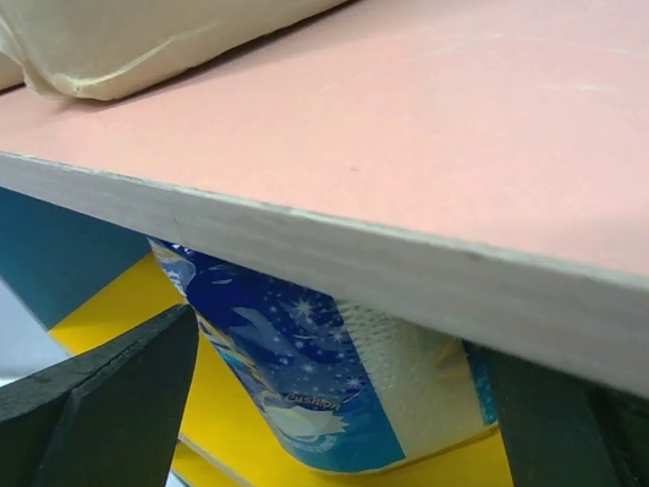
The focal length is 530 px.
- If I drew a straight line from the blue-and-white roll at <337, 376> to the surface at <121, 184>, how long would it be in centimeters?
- approx. 7.0 cm
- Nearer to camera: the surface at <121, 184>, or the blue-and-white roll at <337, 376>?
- the surface at <121, 184>
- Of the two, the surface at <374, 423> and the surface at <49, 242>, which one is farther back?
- the surface at <49, 242>
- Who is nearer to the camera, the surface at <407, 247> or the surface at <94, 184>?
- the surface at <407, 247>
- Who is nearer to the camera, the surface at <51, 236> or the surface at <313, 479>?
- the surface at <313, 479>
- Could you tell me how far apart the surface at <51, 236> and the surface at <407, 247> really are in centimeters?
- approx. 30.5 cm
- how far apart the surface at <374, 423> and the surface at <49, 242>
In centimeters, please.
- approx. 24.2 cm
